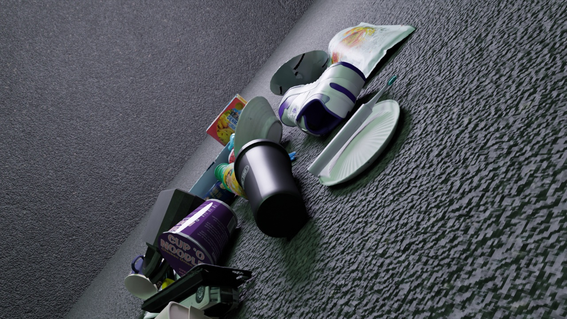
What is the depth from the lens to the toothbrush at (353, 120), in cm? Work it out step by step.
Edges: (394, 75), (312, 174)
True span parallel to the image plane ≈ 18.9 cm
Apparent span = √((394 − 312)² + (174 − 75)²) = 129 px
Focal length ≈ 410 px
Distance from the camera = focal length × true span / apparent span = 410 × 18.9 / 129 = 60.1 cm
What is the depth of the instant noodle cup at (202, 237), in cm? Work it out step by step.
Edges: (168, 263), (235, 214)
True span parallel to the image plane ≈ 16.1 cm
Apparent span = √((235 − 168)² + (263 − 214)²) = 83 px
Distance from the camera = focal length × true span / apparent span = 410 × 16.1 / 83 = 79.5 cm
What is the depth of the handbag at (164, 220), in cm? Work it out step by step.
Edges: (188, 191), (146, 277)
True span parallel to the image plane ≈ 20.8 cm
Apparent span = √((188 − 146)² + (277 − 191)²) = 96 px
Distance from the camera = focal length × true span / apparent span = 410 × 20.8 / 96 = 88.8 cm
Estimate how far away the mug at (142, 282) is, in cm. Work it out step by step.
Edges: (133, 259), (149, 297)
True span parallel to the image plane ≈ 10.2 cm
Apparent span = √((149 − 133)² + (297 − 259)²) = 41 px
Distance from the camera = focal length × true span / apparent span = 410 × 10.2 / 41 = 102.0 cm
